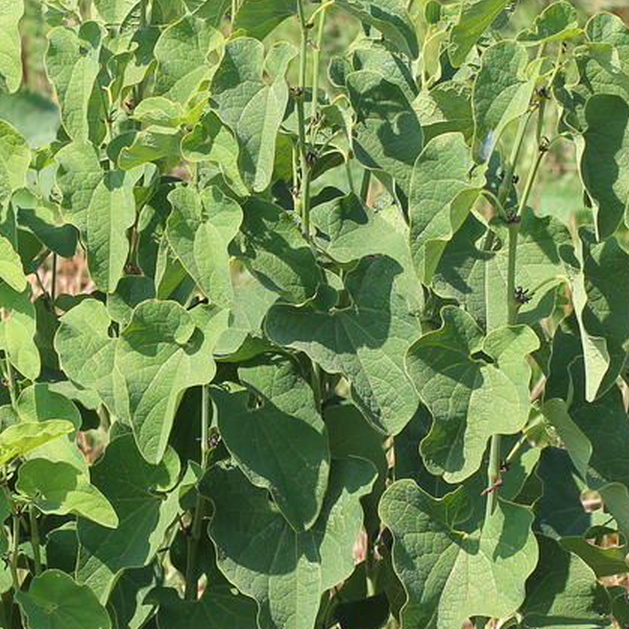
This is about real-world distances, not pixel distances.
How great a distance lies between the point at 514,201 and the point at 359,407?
0.21m

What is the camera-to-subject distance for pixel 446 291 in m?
2.91

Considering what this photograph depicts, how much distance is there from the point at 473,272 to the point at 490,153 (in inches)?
4.0

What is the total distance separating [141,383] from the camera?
9.08 feet

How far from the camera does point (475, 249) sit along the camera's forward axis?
2.93 m

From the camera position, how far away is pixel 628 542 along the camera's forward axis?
3.00 m

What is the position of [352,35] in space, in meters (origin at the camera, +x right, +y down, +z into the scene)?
(0.09, -0.65, 8.09)

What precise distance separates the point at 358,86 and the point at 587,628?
0.50 meters

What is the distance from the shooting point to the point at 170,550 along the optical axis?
128 inches

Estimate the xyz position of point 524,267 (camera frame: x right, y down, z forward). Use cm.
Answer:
(18, -4, 295)

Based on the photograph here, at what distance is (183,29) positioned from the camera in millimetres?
2933

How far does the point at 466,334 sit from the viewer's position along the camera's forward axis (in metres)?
2.82

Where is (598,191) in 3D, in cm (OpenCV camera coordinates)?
(24, -10, 290)

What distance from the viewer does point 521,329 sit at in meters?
2.78

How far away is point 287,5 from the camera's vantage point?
2.97m

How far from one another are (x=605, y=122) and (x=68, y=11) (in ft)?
1.95

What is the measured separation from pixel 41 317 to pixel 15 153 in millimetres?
235

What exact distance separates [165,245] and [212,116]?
6.1 inches
